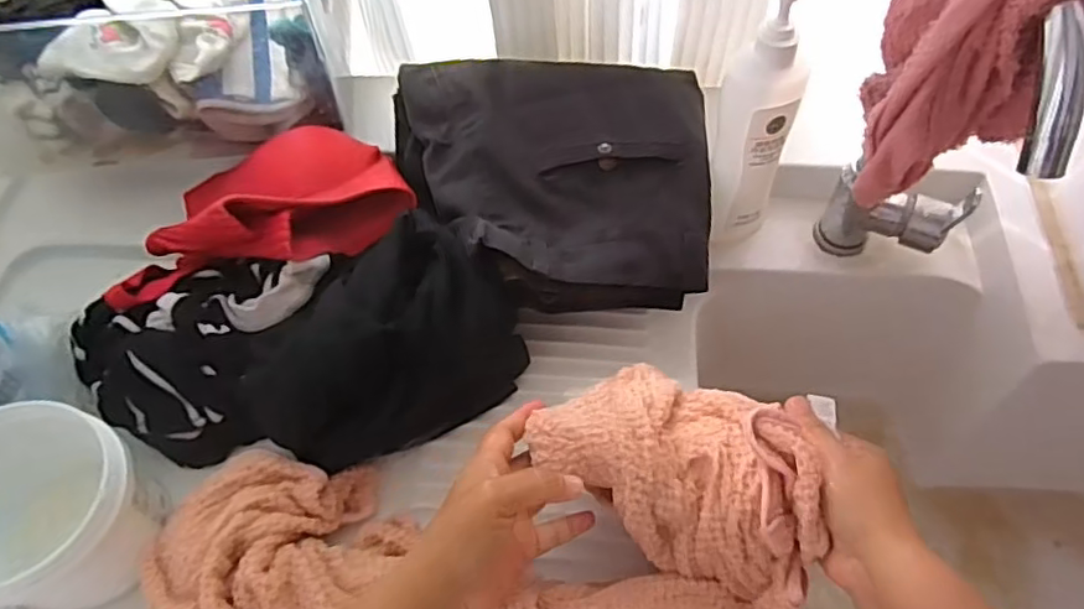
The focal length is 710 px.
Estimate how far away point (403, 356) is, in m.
0.482
